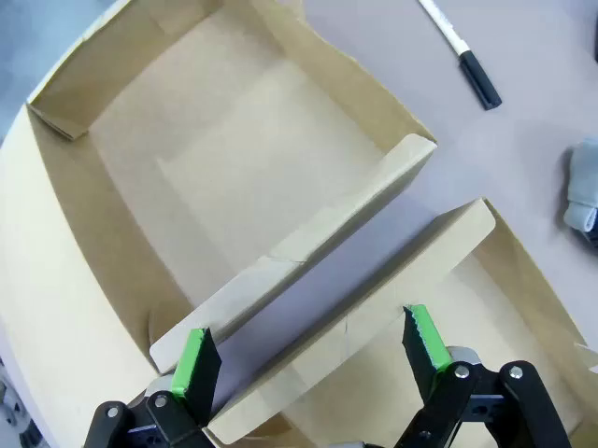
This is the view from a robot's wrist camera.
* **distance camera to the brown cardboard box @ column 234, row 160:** 25.1 cm
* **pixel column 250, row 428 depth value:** 13.8 cm
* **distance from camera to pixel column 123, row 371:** 16.1 cm
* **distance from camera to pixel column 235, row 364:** 23.6 cm
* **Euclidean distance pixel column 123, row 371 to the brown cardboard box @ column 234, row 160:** 16.8 cm
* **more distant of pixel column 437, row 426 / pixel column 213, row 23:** pixel column 213, row 23
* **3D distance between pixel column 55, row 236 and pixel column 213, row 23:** 22.5 cm
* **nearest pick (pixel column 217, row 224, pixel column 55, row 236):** pixel column 55, row 236
